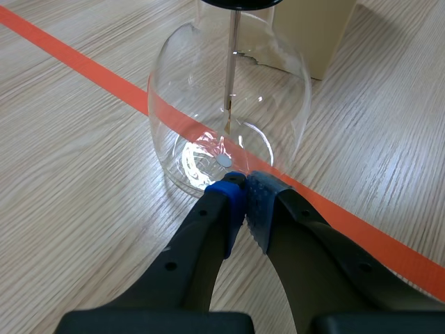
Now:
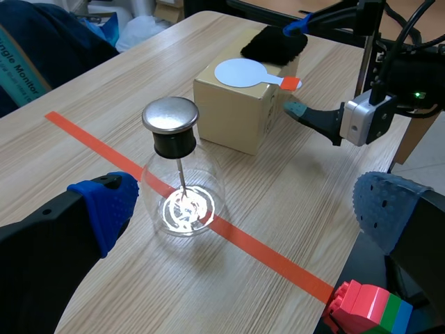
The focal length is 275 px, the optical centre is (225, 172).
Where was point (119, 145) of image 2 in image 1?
[103, 56]
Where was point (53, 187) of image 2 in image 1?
out of view
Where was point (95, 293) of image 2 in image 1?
[56, 305]
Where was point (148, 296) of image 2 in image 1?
hidden
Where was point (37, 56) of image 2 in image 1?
out of view
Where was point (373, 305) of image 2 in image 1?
out of view
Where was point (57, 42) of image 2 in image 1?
out of view
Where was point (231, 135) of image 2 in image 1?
[290, 42]
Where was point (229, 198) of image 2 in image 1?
[290, 142]
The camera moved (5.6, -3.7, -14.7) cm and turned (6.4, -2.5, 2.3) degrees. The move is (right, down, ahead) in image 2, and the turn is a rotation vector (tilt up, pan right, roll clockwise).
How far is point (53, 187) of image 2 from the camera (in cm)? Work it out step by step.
Match in image 1: out of view, so can't triangulate
Depth by eye ~ 38.3 cm
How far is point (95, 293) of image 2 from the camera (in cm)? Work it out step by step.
Match in image 1: (56, 305)
Lens distortion: small
With the camera's turn undone = (56, 305) rotated by (-6.4, 2.5, -2.3) degrees = (68, 348)
Shift in y = 348 - 293 = 55 px
Pixels from centre = 348 - 172 = 176 px
Depth = (focal length * move down - pixels from centre * move ahead) / shift = (275 * (-3.7) - 176 * (-14.7)) / 55 = (-1017.5 - (-2587.2)) / 55 = 1569.7 / 55 = 28.5 cm
